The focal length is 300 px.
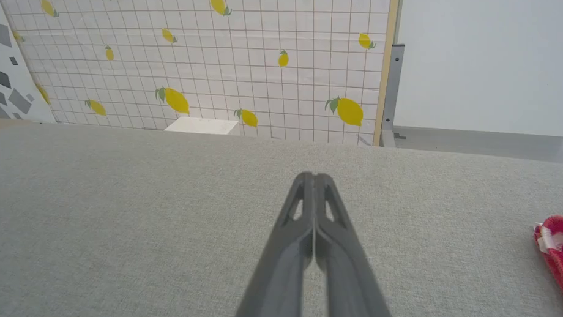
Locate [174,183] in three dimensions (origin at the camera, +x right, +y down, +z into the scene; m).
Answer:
(-0.129, 0.030, 0.377)

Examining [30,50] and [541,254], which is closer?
[541,254]

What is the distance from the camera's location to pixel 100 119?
118.4cm

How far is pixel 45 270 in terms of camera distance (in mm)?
278

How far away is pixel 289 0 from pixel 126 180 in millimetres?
650

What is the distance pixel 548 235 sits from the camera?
0.785ft

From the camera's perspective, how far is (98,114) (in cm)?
120.1

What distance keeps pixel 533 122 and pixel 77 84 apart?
1.634 metres

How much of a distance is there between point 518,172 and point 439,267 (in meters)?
0.227

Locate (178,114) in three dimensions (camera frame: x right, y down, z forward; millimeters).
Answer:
(-360, -158, 1100)

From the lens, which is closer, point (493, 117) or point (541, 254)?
point (541, 254)

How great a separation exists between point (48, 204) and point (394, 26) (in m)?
0.800

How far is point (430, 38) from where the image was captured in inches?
36.53

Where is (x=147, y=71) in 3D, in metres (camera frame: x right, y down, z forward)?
(-0.446, -0.292, 1.036)

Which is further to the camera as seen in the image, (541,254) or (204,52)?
(204,52)

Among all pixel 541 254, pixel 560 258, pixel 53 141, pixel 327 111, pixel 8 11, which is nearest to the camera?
pixel 560 258

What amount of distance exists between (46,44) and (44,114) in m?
0.320

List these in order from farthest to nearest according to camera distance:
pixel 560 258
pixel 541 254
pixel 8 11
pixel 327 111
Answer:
pixel 8 11 → pixel 327 111 → pixel 541 254 → pixel 560 258

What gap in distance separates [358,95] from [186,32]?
553 millimetres

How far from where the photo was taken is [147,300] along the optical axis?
0.811 feet

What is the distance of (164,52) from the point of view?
0.980 m

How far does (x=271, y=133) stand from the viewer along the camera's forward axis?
3.377ft

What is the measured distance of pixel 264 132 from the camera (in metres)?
1.026
